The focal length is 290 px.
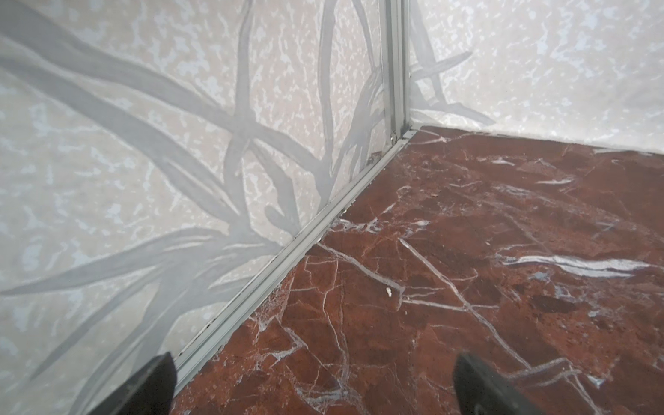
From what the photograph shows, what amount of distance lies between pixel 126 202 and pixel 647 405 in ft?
1.239

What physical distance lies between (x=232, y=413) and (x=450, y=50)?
0.484 meters

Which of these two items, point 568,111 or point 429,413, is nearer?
point 429,413

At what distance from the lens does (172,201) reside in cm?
26.2

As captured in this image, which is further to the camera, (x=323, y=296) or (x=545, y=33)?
(x=545, y=33)

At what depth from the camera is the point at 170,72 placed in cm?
23.4

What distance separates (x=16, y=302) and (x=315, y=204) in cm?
32.0

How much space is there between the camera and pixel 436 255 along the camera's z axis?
0.283 metres

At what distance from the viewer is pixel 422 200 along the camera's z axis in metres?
0.344

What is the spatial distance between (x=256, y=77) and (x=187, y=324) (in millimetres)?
260

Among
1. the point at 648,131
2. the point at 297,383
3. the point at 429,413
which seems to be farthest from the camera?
the point at 648,131

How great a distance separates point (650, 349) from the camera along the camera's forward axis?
7.85 inches

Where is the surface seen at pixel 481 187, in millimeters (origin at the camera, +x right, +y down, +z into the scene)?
(170, -22, 342)

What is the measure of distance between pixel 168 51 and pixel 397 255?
266 millimetres

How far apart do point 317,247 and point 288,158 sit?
11.6 centimetres

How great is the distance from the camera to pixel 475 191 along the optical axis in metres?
0.339

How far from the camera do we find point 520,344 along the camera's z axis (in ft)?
0.700

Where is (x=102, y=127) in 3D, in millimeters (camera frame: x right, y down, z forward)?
(-174, -56, 207)

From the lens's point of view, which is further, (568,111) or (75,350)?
(568,111)

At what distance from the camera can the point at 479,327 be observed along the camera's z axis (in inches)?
8.92

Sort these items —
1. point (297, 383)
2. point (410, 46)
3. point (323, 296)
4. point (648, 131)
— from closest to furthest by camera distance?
point (297, 383)
point (323, 296)
point (648, 131)
point (410, 46)

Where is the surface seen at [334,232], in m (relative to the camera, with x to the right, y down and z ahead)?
(0.002, 0.027, 0.331)

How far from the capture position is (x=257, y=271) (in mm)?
368
